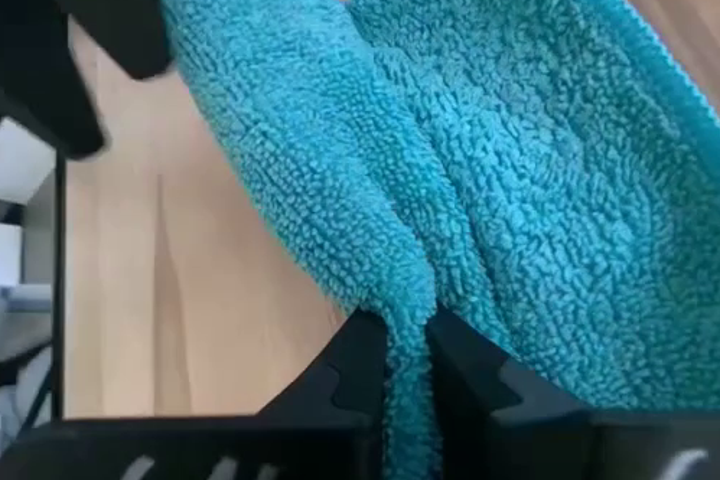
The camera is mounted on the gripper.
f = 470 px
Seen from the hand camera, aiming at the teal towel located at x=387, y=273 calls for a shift up.
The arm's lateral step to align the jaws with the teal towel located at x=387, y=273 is 4 mm to the left.
